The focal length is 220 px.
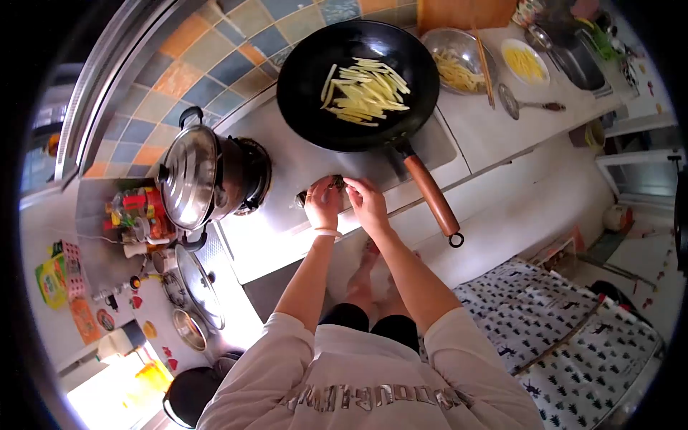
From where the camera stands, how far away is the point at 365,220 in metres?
0.44

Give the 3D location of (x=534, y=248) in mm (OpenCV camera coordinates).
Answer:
(1281, 195, 1181)

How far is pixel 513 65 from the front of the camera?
411 mm

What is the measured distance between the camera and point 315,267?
414mm

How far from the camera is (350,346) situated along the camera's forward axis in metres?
0.45

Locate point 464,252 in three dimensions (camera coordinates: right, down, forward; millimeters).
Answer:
(672, 192, 1229)

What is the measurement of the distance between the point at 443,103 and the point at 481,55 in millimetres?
187

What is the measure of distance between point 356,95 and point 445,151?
0.26 m

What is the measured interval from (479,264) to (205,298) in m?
1.48

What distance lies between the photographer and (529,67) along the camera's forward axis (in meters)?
0.40

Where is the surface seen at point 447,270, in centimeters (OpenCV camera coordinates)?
(58.7, 31.5, 129.4)

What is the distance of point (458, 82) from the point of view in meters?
0.45

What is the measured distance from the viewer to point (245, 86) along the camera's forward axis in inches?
19.17

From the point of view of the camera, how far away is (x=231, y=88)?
44.4cm

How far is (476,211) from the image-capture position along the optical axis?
3.784ft

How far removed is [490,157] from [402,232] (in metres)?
0.69

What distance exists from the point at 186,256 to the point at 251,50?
0.69 m
